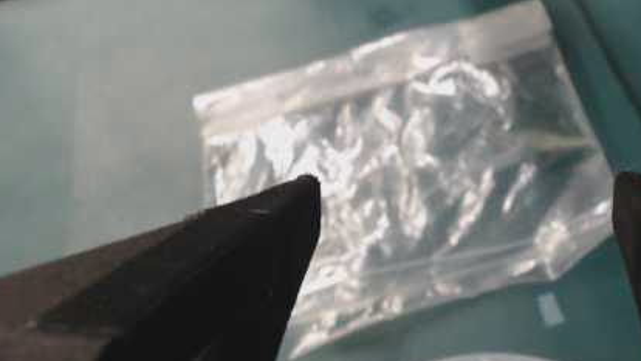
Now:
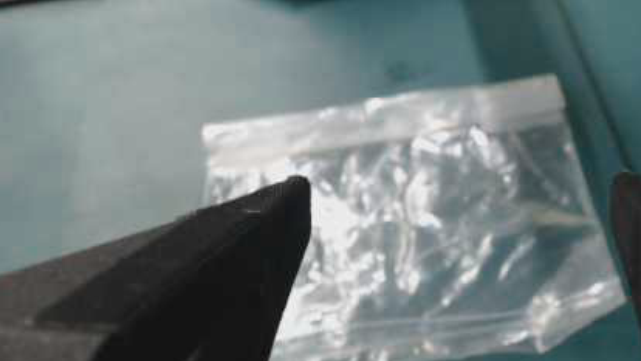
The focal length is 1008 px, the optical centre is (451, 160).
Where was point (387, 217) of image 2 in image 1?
[386, 163]
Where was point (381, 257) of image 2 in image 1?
[383, 204]
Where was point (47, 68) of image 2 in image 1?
[34, 60]
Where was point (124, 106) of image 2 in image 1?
[114, 87]
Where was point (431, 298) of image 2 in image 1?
[438, 238]
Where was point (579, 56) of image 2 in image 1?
out of view
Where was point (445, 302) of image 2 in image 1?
[452, 241]
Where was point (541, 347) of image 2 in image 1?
[552, 274]
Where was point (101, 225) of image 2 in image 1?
[106, 208]
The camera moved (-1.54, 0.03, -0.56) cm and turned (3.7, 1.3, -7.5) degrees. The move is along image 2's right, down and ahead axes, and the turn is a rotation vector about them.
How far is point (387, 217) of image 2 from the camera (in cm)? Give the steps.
In image 1: (386, 163)
Lens distortion: small
With the camera's turn undone = (386, 163) rotated by (-3.7, -1.3, 7.5) degrees = (359, 218)
Shift in x = 359 - 387 = -28 px
Pixels from centre = 359 - 451 = -92 px
Depth = (focal length * move right - pixels from centre * move ahead) / shift = (1008 * (-1.54) - (-92) * (-0.56)) / (-28) = (-1552.32 - 51.52) / (-28) = -1603.84 / (-28) = 57.3 cm
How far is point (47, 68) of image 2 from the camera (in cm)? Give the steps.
In image 1: (34, 60)
Lens distortion: small
With the camera's turn undone = (34, 60) rotated by (-3.7, -1.3, 7.5) degrees = (22, 69)
Shift in x = 22 - 47 = -25 px
Pixels from centre = 22 - 451 = -429 px
Depth = (focal length * move right - pixels from centre * move ahead) / shift = (1008 * (-1.54) - (-429) * (-0.56)) / (-25) = (-1552.32 - 240.24) / (-25) = -1792.56 / (-25) = 71.7 cm
